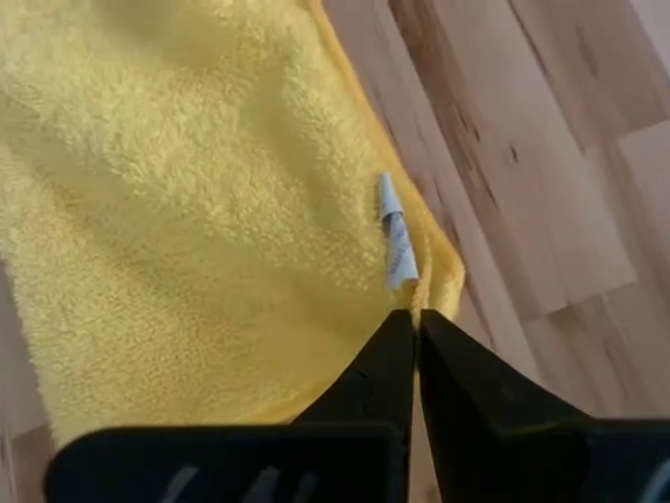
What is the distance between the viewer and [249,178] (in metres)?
0.154

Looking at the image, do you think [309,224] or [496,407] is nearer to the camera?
[496,407]

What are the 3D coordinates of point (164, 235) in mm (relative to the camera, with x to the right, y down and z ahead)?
(-56, -5, 155)

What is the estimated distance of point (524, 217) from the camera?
0.500ft

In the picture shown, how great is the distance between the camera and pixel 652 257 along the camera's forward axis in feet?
0.472

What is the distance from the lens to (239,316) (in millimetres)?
151

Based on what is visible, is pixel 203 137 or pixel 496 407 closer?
pixel 496 407

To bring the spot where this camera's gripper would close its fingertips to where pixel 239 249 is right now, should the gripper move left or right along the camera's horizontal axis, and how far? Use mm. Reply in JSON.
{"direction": "left", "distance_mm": 51}

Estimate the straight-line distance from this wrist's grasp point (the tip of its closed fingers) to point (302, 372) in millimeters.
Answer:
52

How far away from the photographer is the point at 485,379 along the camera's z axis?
0.068 metres

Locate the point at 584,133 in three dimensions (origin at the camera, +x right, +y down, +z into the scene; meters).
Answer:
(0.090, -0.043, 0.155)

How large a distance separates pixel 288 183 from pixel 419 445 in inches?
3.75

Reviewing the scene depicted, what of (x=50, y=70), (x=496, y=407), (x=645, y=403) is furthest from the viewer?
(x=50, y=70)

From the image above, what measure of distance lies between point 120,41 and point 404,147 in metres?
0.108

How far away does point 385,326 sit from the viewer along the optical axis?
3.69 inches

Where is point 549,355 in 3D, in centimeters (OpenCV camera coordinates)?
(7.1, 3.4, 14.3)

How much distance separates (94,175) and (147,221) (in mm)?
25

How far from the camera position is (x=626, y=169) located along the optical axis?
151mm

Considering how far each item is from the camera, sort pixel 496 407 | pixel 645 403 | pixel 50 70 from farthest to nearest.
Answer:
pixel 50 70
pixel 645 403
pixel 496 407

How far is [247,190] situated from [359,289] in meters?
0.050

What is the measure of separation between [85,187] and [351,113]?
0.094 m

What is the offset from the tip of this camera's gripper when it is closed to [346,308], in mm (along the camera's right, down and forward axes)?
(-16, -1, 35)

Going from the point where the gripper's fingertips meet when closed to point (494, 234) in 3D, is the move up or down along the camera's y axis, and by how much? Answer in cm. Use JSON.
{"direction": "up", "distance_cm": 2.5}

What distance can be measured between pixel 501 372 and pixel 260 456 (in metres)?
0.048

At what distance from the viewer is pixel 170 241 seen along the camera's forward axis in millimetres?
154

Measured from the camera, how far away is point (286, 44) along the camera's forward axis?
0.510 feet
